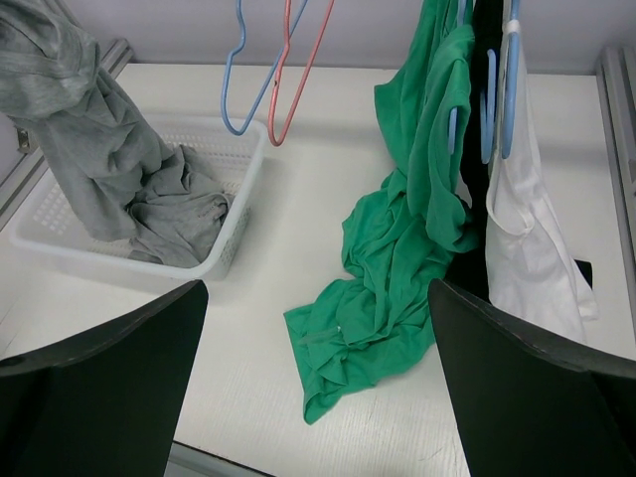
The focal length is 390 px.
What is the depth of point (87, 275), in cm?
62.2
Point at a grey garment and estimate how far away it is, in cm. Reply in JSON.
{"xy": [135, 189], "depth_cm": 53.6}
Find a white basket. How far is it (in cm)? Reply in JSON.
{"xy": [47, 228], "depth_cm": 59.7}
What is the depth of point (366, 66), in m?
0.80
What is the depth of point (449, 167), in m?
0.27
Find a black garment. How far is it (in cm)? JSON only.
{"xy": [467, 272], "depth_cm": 44.3}
